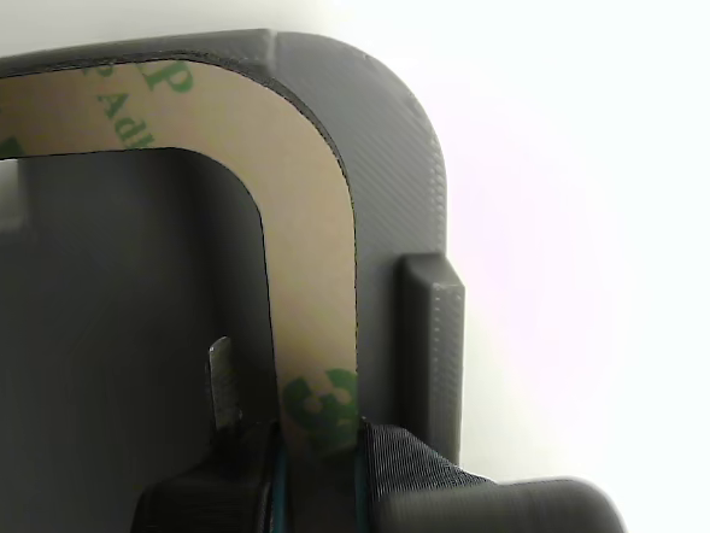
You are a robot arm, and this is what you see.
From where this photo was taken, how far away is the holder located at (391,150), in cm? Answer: 15.8 centimetres
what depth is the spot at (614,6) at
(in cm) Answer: 19.9 centimetres
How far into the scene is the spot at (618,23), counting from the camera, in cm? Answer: 20.0 centimetres
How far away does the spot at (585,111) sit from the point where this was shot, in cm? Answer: 20.6 centimetres
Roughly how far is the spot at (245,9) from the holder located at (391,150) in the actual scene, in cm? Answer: 6.1 centimetres
